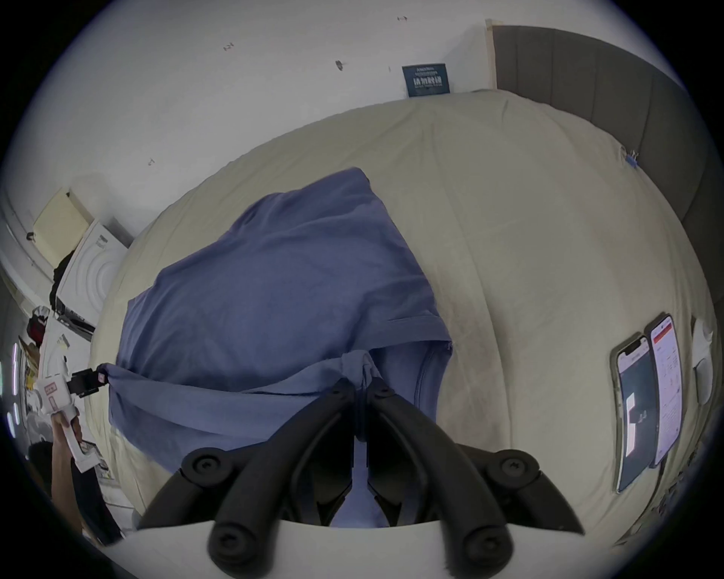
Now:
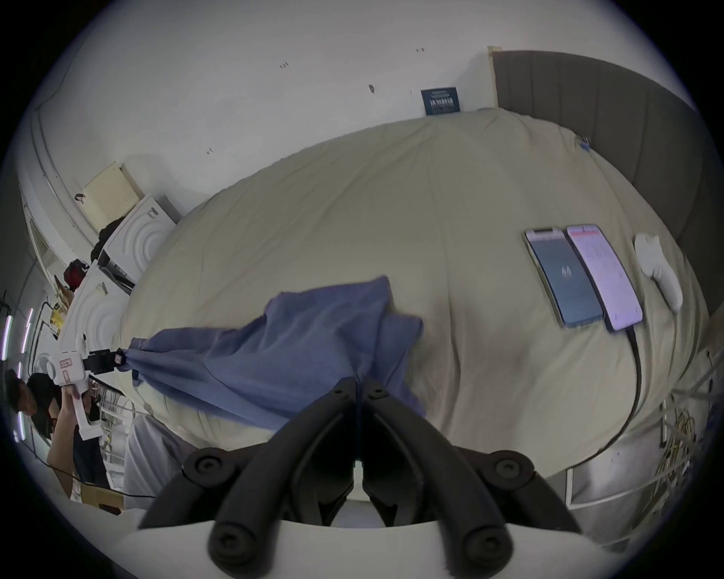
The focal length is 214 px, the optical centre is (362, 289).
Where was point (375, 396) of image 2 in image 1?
on the gripper
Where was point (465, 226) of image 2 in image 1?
[542, 367]
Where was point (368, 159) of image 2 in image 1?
[338, 167]
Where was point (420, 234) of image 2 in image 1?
[464, 397]
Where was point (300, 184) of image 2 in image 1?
[236, 215]
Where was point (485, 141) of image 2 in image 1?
[518, 141]
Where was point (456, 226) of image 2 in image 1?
[529, 369]
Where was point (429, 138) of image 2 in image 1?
[431, 130]
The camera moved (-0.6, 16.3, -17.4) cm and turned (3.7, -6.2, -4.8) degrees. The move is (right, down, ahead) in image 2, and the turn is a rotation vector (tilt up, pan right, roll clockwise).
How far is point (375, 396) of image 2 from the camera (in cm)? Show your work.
Same point in image 1: it moves with the camera, so can't triangulate
Depth by eye ≈ 8.5 cm
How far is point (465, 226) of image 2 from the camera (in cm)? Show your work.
Same point in image 1: (542, 367)
Lens distortion: too large to triangulate
Depth by eye ≈ 26.8 cm
